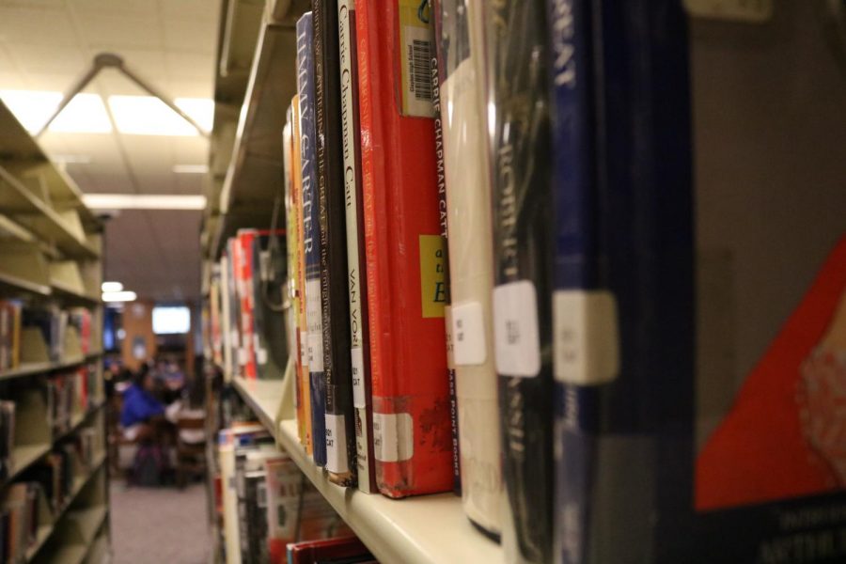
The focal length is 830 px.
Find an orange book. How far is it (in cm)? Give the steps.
Location: (300, 285)
Opposite edges: (294, 96), (305, 451)
Apparent span = √((305 − 294)² + (451 − 96)²) = 355 px
Physical span ≈ 23.8 cm
Distance = focal length × physical span ÷ apparent span = 830 × 23.8 ÷ 355 = 55.6 cm
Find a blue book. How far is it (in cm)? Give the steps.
Location: (312, 230)
Opposite edges: (305, 16), (320, 463)
Apparent span = √((320 − 305)² + (463 − 16)²) = 447 px
Physical span ≈ 27.5 cm
Distance = focal length × physical span ÷ apparent span = 830 × 27.5 ÷ 447 = 51.1 cm
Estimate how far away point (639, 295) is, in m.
0.37
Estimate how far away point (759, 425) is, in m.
0.37
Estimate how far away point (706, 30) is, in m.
0.37
